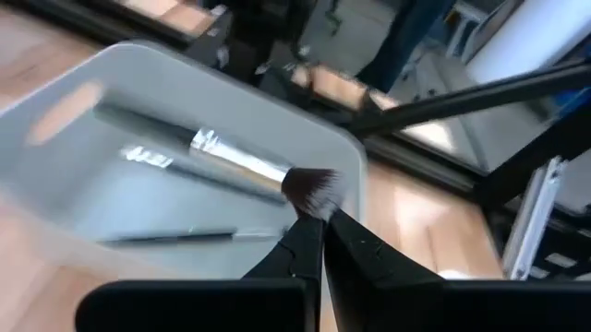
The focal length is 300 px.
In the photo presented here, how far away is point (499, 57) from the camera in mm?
3306

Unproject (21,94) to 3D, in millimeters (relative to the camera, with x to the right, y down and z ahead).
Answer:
(-230, -62, 246)

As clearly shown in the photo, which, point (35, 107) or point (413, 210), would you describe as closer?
point (35, 107)

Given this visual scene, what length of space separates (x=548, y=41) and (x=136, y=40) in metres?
3.982

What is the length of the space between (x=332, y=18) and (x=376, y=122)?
338.3cm

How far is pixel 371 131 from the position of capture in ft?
1.150

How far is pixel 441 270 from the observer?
305 mm

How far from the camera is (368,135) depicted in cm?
35.5

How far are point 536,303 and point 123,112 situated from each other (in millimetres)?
268

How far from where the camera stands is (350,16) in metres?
3.578

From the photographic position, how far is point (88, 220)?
202 millimetres

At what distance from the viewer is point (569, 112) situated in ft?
1.036

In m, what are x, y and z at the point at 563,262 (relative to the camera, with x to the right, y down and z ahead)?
(0.405, 0.142, 0.450)

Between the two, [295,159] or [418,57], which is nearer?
[295,159]

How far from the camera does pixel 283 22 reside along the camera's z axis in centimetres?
28.4

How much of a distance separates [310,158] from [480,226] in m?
0.264

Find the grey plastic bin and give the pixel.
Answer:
(55,110)

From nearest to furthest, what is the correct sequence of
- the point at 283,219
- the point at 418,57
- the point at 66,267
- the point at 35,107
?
1. the point at 35,107
2. the point at 66,267
3. the point at 283,219
4. the point at 418,57
